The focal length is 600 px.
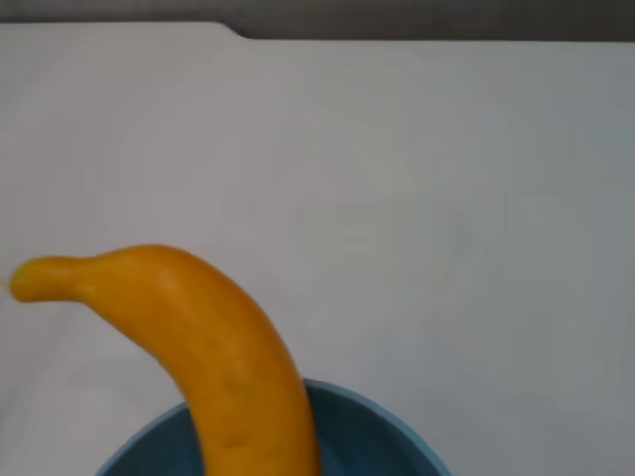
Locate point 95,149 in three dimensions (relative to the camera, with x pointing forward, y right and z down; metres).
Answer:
(0.422, -0.159, -0.063)

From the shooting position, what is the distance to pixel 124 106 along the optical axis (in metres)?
0.447

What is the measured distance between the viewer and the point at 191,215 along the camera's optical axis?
0.364m

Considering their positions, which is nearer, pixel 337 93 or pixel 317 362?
pixel 317 362

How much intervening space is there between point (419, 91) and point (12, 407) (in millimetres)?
297

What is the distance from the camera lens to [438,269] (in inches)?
12.19

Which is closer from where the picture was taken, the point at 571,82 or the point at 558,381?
the point at 558,381

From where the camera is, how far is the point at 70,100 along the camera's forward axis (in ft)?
1.541

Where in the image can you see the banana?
(213,347)

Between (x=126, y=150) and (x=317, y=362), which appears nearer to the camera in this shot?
(x=317, y=362)

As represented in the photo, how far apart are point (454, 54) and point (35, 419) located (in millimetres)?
332

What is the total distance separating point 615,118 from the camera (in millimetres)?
347

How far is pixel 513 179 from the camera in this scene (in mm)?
334

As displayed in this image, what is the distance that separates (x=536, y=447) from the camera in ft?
0.830

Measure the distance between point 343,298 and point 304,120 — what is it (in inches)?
5.59

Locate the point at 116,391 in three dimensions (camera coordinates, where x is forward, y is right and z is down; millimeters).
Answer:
(302, -104, 76)

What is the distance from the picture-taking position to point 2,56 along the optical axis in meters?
0.549

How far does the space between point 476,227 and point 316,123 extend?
0.132 m
